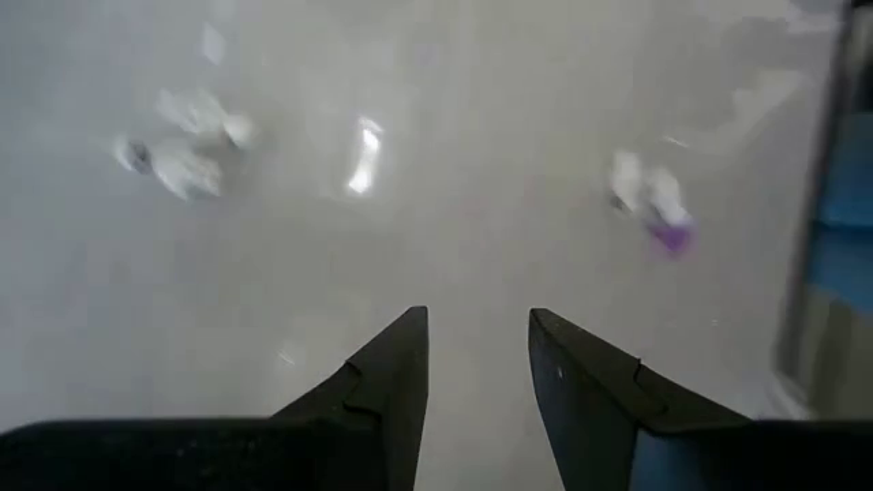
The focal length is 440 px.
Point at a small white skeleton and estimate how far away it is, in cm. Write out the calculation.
Position in the image: (186, 171)
Opposite edges: (160, 180), (212, 96)
Apparent size = √((212 − 160)² + (180 − 96)²) = 99 px
Real size ≈ 4.0 cm
Distance from the camera = focal length × real size / apparent size = 440 × 4.0 / 99 = 17.8 cm
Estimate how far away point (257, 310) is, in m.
0.193
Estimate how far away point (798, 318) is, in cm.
32.1
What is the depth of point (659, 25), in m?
0.253
